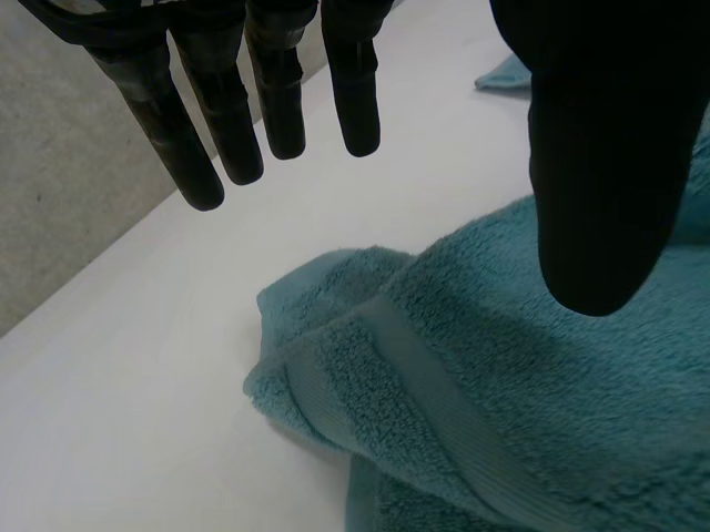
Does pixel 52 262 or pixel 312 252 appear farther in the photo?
pixel 52 262

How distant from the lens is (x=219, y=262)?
1.579 feet

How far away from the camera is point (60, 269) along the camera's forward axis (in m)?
0.58

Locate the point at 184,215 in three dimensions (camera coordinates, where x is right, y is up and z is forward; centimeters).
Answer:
(-22.8, 7.2, 57.9)

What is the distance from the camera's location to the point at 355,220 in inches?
17.57

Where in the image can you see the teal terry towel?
(499, 376)

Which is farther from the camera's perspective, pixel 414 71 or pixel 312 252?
pixel 414 71

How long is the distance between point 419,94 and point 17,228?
1.762 feet

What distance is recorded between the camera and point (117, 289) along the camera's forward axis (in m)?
0.52

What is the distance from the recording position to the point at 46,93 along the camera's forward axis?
527 millimetres

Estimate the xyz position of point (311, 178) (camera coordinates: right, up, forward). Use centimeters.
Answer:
(-5.4, 10.9, 52.3)

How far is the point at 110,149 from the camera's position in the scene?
579mm

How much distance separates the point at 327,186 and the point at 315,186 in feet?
0.06

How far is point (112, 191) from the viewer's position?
0.59 meters

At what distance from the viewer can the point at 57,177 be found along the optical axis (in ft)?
1.81

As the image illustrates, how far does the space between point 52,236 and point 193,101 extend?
0.865ft

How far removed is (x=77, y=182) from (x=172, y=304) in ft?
0.83
